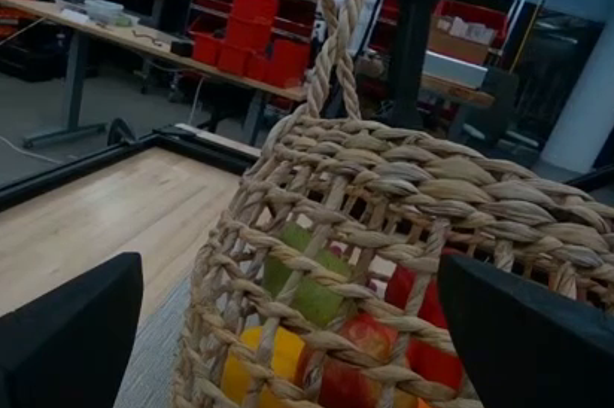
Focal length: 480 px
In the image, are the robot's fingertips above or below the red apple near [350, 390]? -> Above.
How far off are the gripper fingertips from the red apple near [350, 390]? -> 81 mm.
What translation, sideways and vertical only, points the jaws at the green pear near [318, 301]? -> 14 mm right and 47 mm down.
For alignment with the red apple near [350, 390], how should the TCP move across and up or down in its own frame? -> 23 mm right and 67 mm down.
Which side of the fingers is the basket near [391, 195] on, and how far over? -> 43 mm right.
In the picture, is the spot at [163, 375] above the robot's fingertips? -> No.
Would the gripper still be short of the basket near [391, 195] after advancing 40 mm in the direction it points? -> Yes.
